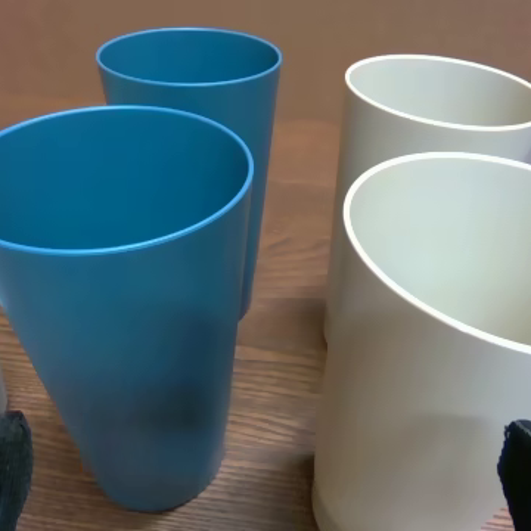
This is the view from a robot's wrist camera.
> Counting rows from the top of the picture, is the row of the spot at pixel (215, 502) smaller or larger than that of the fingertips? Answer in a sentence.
The row number is larger for the spot at pixel (215, 502).
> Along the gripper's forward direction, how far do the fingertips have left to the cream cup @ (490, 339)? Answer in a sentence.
The cream cup @ (490, 339) lies ahead of the gripper tips, along the gripper axis, by 1.2 centimetres.
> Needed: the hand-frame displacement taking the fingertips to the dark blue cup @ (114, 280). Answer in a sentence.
Along the gripper's own axes, the dark blue cup @ (114, 280) is offset from the fingertips by 3.8 centimetres left, 1.7 centimetres up and 3.5 centimetres forward.
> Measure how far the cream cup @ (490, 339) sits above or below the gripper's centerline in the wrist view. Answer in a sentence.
The up/down move of the end effector in its own frame that lines it up with the cream cup @ (490, 339) is 1.5 centimetres up.
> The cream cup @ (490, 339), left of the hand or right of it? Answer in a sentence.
With respect to the fingers, the cream cup @ (490, 339) is located on the right.
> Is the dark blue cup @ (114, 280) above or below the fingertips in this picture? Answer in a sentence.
In the picture, the dark blue cup @ (114, 280) is above the fingertips.
